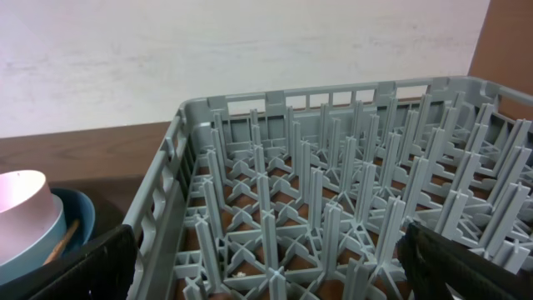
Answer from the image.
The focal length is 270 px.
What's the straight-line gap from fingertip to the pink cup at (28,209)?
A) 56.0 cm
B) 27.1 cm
B

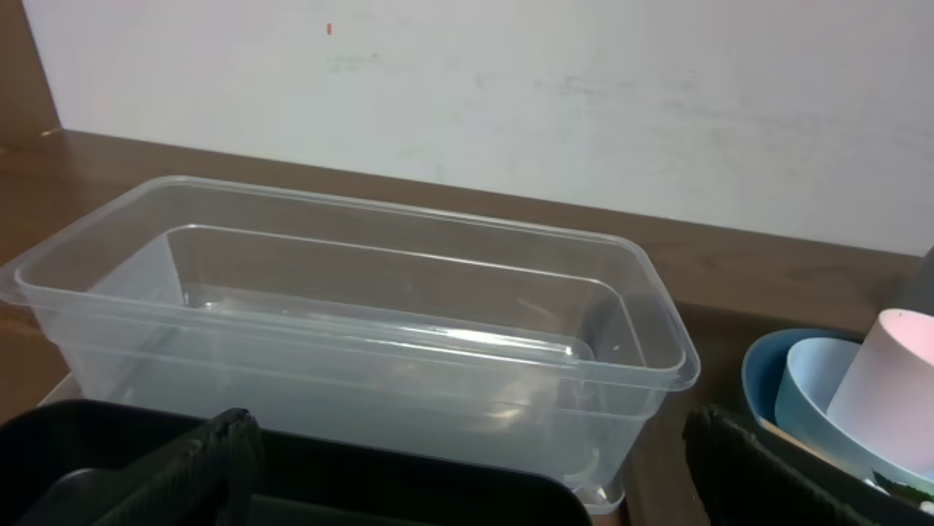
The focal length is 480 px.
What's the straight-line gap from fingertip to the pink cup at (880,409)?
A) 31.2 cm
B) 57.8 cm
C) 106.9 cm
A

